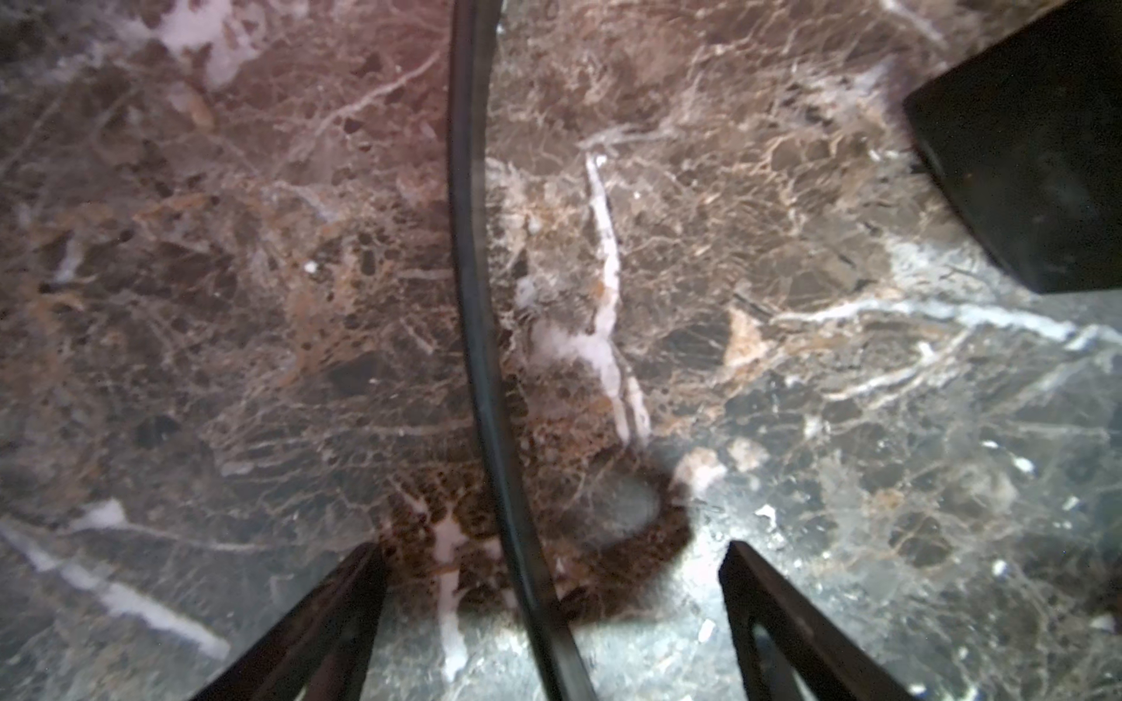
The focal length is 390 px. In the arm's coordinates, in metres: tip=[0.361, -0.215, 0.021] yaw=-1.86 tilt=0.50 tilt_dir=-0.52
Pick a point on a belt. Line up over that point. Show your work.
Belt: at (474, 242)
Where the gripper would land: (551, 561)
Offset right in the image: about -0.018 m
Offset up in the image: about 0.072 m
Image right, in the arm's axes = (cos(yaw), sin(yaw)) = (cos(-1.86), sin(-1.86)) = (-0.285, -0.958)
Image up, in the arm's axes = (-sin(yaw), cos(yaw)) = (0.958, -0.285)
Move = offset right * image right + offset up * image up = -0.018 * (-0.285, -0.958) + 0.072 * (0.958, -0.285) = (0.074, -0.003) m
Target = tip + move = (0.361, -0.215) + (0.074, -0.003) = (0.435, -0.218) m
Distance to move = sqrt(0.074^2 + (-0.003)^2) = 0.074 m
Lined up before the move (within 0.02 m)? 0.074 >= 0.02, so no
